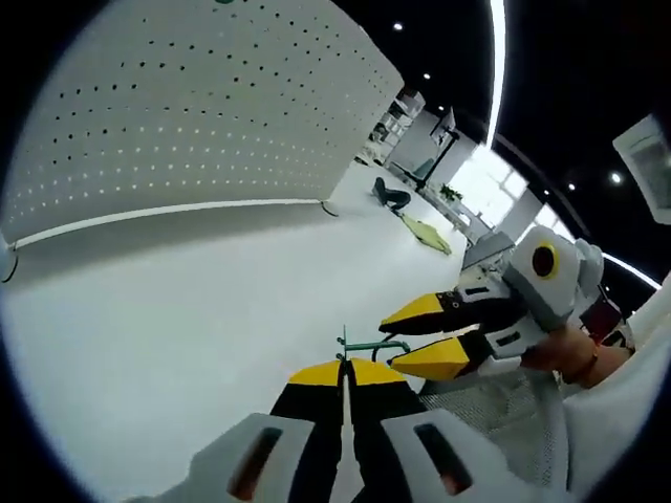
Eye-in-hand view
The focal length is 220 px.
**Question:** If I'm looking through this camera, how far away is the surface at (404, 184)?
**Answer:** The depth is 69.8in.

**Question:** If I'm looking through this camera, how far away is the surface at (510, 300)?
**Answer:** Depth: 5.8in.

**Question:** Find the distance between the surface at (253, 255) and the surface at (268, 394).
**Answer:** Somewhere around 7.4in.

**Question:** Give the depth of the surface at (209, 179) relative to the camera.
**Answer:** 10.8in.

**Question:** How far is the surface at (268, 394) from me, looking through this camera?
**Answer:** Close to 6.7in.

